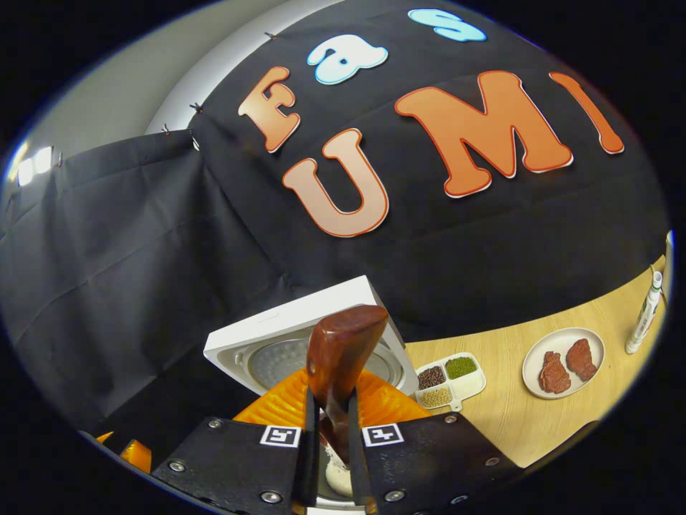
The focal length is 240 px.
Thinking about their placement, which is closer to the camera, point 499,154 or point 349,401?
point 349,401

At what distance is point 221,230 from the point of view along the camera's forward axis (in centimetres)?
82.8

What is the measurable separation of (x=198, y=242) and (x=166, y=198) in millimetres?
249

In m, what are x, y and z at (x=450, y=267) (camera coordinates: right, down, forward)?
(0.285, 0.028, 0.559)

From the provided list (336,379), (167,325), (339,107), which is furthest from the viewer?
(167,325)

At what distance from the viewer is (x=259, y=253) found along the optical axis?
84.6cm

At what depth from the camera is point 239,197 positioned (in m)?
0.765

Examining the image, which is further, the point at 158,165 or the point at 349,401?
the point at 158,165

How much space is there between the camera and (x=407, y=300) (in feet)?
2.159

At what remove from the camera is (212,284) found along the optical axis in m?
0.773

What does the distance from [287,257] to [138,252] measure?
557 millimetres

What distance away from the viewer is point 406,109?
1.339 ft

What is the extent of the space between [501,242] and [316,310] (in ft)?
1.665

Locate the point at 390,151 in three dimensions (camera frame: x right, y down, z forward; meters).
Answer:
(0.116, -0.284, 0.485)

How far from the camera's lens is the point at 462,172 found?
43.4cm

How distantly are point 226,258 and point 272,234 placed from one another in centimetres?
25.3

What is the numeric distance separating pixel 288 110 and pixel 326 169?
9.99 inches

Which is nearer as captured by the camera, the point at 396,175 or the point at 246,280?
the point at 396,175

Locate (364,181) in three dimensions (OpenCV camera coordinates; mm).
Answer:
(57, -217, 548)

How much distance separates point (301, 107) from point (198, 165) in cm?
58.9

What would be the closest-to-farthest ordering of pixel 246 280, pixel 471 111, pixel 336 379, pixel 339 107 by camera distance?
pixel 336 379 < pixel 471 111 < pixel 339 107 < pixel 246 280

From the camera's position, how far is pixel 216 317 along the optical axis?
2.486 feet

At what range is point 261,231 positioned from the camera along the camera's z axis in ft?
2.578
